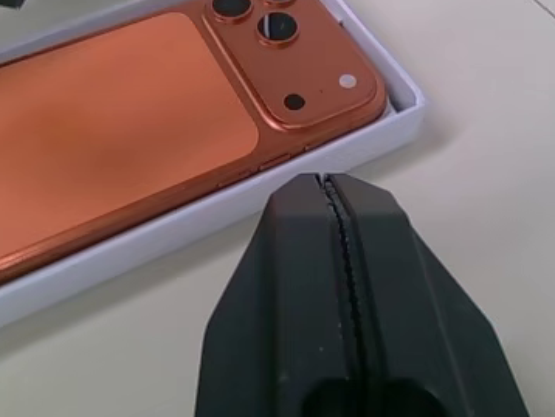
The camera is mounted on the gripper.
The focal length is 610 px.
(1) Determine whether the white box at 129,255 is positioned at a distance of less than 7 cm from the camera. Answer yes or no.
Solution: no
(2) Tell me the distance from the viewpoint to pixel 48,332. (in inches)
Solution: About 7.0 in from the camera.
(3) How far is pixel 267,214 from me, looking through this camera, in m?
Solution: 0.079 m from the camera.
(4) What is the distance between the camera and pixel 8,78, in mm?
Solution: Around 197 mm.
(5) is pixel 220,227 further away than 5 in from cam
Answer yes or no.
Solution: yes
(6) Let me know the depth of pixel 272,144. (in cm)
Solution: The camera is 19.0 cm from pixel 272,144.
